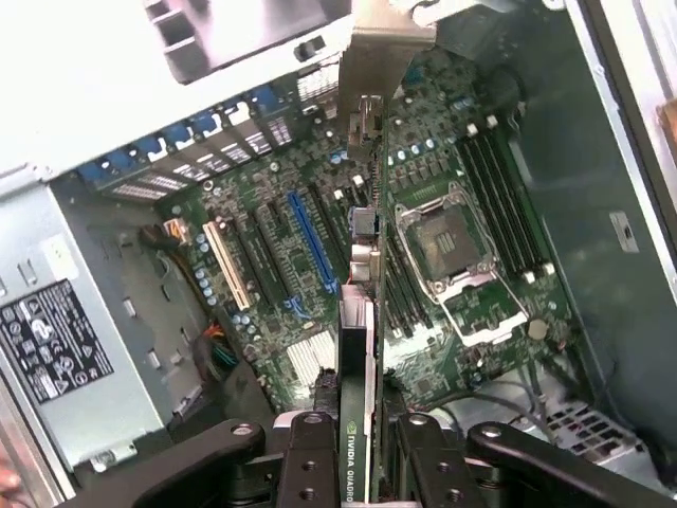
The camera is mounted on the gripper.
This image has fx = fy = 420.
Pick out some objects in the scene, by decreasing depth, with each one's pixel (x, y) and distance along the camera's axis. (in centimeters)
1. green computer motherboard: [268, 237]; 39.3 cm
2. black plastic part: [307, 50]; 23.8 cm
3. black plastic part: [351, 360]; 13.2 cm
4. black plastic part: [439, 471]; 8.2 cm
5. black plastic part: [188, 473]; 8.2 cm
6. black plastic part: [568, 478]; 8.1 cm
7. black plastic part: [309, 476]; 8.0 cm

